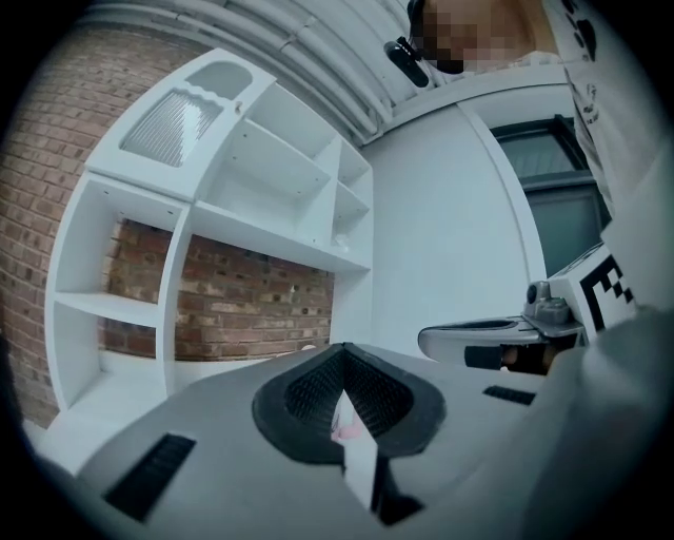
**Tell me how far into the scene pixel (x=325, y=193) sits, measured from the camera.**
591 millimeters

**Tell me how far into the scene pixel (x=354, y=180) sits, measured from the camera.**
916 millimeters

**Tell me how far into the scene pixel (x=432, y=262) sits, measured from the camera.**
828 millimeters

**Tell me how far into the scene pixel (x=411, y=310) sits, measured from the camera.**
851 millimeters

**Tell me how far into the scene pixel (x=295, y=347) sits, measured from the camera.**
733 millimeters

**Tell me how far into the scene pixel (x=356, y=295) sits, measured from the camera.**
749 millimeters

